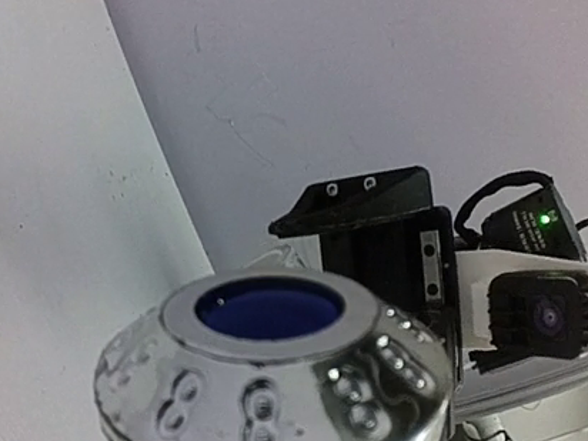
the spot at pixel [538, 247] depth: 10 inches.
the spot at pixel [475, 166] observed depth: 27 inches.
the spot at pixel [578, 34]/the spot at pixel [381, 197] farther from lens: The spot at pixel [578, 34].
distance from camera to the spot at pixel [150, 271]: 24 inches.
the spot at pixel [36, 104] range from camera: 19 inches.
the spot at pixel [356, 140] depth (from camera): 28 inches.
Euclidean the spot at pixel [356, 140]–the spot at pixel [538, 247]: 19 inches.
